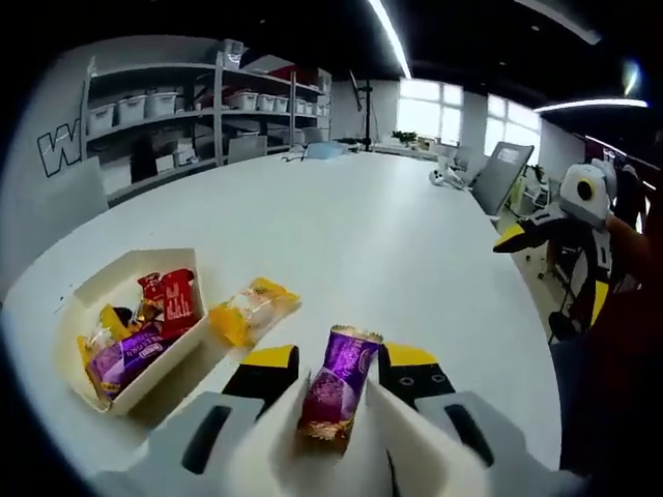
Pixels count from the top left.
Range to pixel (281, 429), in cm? 4.6
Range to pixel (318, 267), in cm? 24.0
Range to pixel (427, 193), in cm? 56.2
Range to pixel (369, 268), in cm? 24.2
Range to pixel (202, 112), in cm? 157.8
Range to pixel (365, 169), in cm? 83.3
